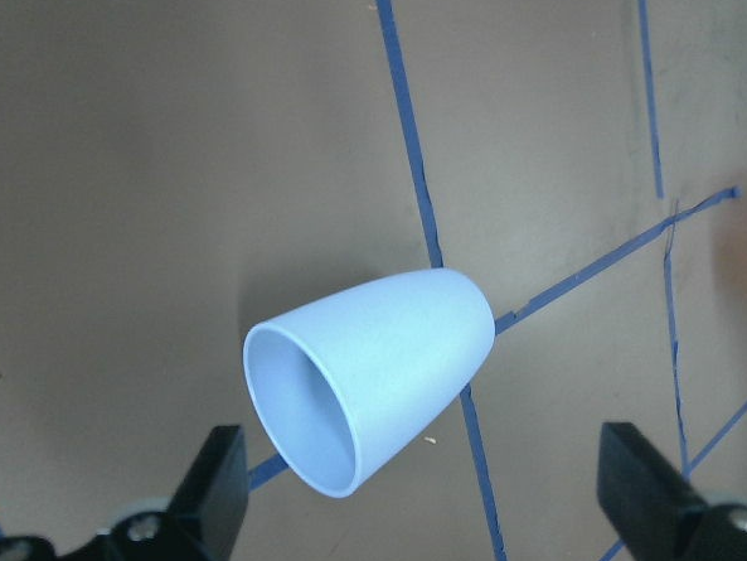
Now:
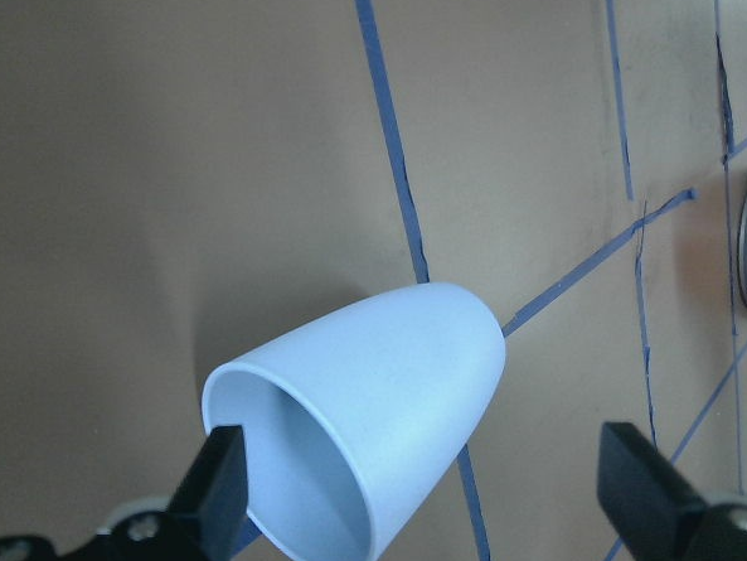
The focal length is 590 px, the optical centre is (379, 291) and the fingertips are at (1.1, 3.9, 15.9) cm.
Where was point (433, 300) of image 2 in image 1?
[431, 283]
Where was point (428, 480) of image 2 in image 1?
[410, 425]
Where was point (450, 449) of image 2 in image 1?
[432, 403]
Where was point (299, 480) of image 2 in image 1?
[313, 418]
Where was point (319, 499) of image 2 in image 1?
[329, 434]
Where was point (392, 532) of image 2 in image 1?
[379, 461]
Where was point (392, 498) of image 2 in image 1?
[376, 434]
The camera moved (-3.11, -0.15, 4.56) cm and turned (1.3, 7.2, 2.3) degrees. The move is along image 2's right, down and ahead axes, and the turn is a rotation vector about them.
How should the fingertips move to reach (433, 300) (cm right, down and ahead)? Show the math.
Match in image 1: (431, 283)
Lens distortion: small
Without the rotation = (431, 283) rotated by (-1.3, -7.2, -2.3) degrees = (357, 296)
Parallax in x = 357 - 433 = -76 px
Pixels from centre = 357 - 379 = -22 px
Depth = (focal length * move right - pixels from centre * move ahead) / parallax = (590 * (-3.11) - (-22) * 4.56) / (-76) = (-1834.9 - (-100.32)) / (-76) = -1734.58 / (-76) = 22.8 cm
Right of the camera = (x - centre x) * depth / focal length = (433 - 379) * 22.8 / 590 = 2.1 cm
Down from the camera = (y - centre y) * depth / focal length = (300 - 291) * 22.8 / 590 = 0.3 cm
Offset = (right, down, depth) - fingertips = (2.1, 0.3, 22.8) - (1.1, 3.9, 15.9) = (1.0, -3.6, 6.9) cm
Would the fingertips close on that exact spot? no
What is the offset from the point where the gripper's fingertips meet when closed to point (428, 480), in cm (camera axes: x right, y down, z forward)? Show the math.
Match in image 1: (410, 425)
Lens distortion: small
Without the rotation = (410, 425) rotated by (-1.3, -7.2, -2.3) degrees = (341, 439)
Parallax in x = 341 - 428 = -87 px
Pixels from centre = 341 - 379 = -38 px
Depth = (focal length * move right - pixels from centre * move ahead) / parallax = (590 * (-3.11) - (-38) * 4.56) / (-87) = (-1834.9 - (-173.28)) / (-87) = -1661.62 / (-87) = 19.1 cm
Right of the camera = (x - centre x) * depth / focal length = (428 - 379) * 19.1 / 590 = 1.6 cm
Down from the camera = (y - centre y) * depth / focal length = (480 - 291) * 19.1 / 590 = 6.1 cm
Offset = (right, down, depth) - fingertips = (1.6, 6.1, 19.1) - (1.1, 3.9, 15.9) = (0.5, 2.2, 3.2) cm
Would the fingertips close on that exact spot? no
